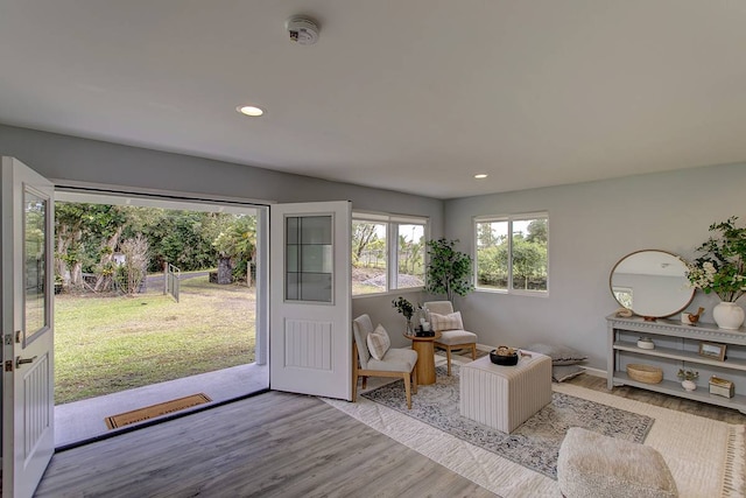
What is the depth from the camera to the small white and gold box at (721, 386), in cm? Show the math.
Opposite edges: (708, 386), (735, 386)
Real size across the line of sight ≈ 25.7 cm
Size in the image = 735 - 708 = 27 px
Focal length ≈ 350 px
Distance = focal length * real size / size in the image = 350 * 25.7 / 27 = 333.1 cm
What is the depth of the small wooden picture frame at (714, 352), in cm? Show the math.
Opposite edges: (699, 349), (726, 353)
Real size across the line of sight ≈ 27.4 cm
Size in the image = sqrt((726 - 699)^2 + (353 - 349)^2) = 27 px
Distance = focal length * real size / size in the image = 350 * 27.4 / 27 = 355.2 cm
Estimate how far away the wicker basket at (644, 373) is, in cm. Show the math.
Opposite edges: (626, 370), (663, 377)
Real size across the line of sight ≈ 40.6 cm
Size in the image = sqrt((663 - 626)^2 + (377 - 370)^2) = 38 px
Distance = focal length * real size / size in the image = 350 * 40.6 / 38 = 373.9 cm
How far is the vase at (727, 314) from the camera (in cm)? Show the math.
Opposite edges: (712, 315), (745, 315)
Real size across the line of sight ≈ 32.8 cm
Size in the image = 745 - 712 = 33 px
Distance = focal length * real size / size in the image = 350 * 32.8 / 33 = 347.9 cm
